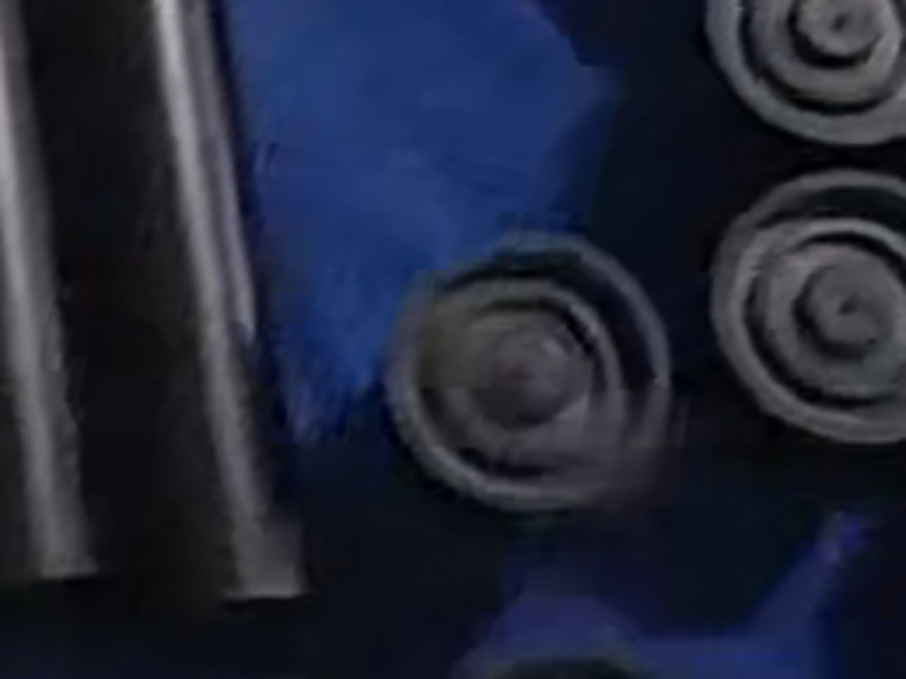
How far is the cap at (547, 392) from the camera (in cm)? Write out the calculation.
Endpoints: (384, 375), (673, 375)
Actual size ≈ 3.7 cm
Size in pixels = 673 - 384 = 289 px
Focal length ≈ 2440 px
Distance from the camera = focal length × actual size / size in pixels = 2440 × 3.7 / 289 = 31.2 cm
